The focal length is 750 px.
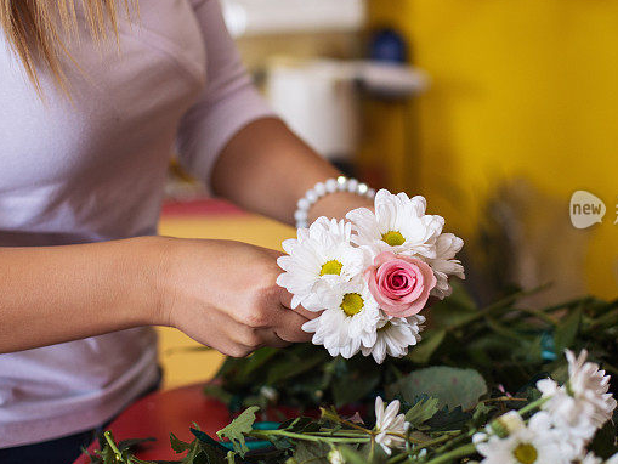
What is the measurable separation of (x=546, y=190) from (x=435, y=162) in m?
0.41

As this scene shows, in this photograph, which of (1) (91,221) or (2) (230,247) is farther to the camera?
(1) (91,221)

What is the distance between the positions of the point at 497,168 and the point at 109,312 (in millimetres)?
2198

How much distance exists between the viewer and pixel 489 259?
7.82 ft

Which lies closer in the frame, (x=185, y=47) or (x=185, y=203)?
(x=185, y=47)

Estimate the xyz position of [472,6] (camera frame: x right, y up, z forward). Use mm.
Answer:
(569, 782, 2556)

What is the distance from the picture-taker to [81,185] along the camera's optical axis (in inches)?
31.6

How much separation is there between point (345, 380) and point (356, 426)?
188 millimetres

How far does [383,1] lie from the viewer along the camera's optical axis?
262cm

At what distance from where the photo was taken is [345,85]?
7.70 feet

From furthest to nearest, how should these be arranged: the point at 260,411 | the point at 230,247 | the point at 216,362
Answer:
the point at 216,362
the point at 260,411
the point at 230,247

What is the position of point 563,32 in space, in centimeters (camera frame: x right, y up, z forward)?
(86, 67, 247)

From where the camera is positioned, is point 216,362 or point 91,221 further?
point 216,362

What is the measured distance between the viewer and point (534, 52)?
2.51m

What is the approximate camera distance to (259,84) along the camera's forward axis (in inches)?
100.0

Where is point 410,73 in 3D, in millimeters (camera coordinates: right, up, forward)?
(346, 538, 2516)

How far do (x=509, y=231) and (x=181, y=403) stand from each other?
179 centimetres

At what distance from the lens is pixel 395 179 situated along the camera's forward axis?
2.75m

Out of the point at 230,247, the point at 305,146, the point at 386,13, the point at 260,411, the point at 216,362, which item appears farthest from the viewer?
the point at 386,13

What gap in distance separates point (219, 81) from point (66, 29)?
308mm

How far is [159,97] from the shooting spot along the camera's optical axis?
2.66ft

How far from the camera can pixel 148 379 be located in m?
0.97

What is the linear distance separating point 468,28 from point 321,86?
2.09ft
